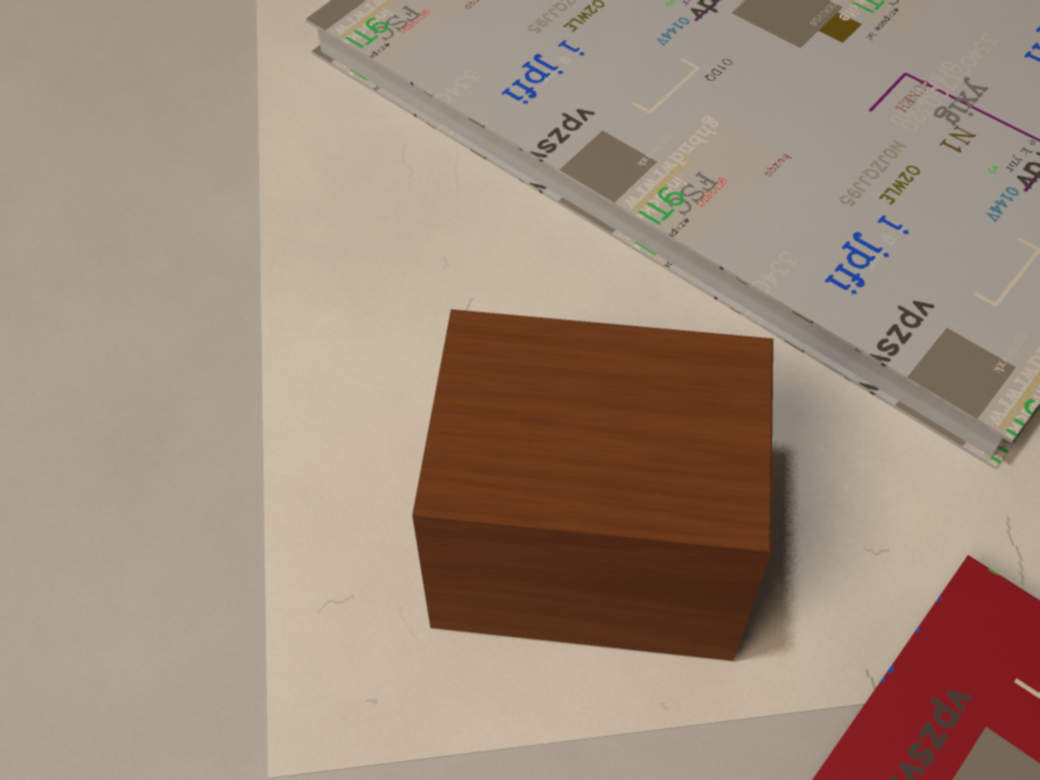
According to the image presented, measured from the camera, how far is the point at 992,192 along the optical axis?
28.7 cm

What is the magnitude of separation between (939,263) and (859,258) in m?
0.02

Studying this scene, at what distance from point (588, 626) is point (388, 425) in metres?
0.06

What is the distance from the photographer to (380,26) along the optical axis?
319 millimetres

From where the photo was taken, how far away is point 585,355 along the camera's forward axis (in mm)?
222

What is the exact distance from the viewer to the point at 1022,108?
11.88 inches

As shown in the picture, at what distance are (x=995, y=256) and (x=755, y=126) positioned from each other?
0.203ft

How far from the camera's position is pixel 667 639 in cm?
23.3

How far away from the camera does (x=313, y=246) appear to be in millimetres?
295

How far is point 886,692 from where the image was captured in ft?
0.72

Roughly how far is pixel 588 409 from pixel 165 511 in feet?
0.31

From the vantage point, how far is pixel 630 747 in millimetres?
230

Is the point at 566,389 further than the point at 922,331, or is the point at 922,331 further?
the point at 922,331

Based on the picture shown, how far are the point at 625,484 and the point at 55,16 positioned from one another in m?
0.22

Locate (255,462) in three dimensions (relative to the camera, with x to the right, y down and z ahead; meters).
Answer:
(-0.054, 0.015, 0.263)

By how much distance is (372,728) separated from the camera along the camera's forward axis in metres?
0.23

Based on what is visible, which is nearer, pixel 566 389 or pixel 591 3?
pixel 566 389

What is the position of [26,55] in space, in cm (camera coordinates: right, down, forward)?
(-12.8, -8.7, 33.2)

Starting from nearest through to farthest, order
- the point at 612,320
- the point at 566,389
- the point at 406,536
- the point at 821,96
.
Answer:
the point at 566,389 → the point at 406,536 → the point at 612,320 → the point at 821,96

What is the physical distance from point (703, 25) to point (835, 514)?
0.435ft

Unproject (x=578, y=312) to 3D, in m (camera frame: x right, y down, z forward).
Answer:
(0.013, -0.017, 0.284)

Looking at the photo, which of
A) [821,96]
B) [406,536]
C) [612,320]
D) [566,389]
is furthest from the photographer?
[821,96]

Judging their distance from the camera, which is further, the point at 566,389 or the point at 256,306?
the point at 256,306
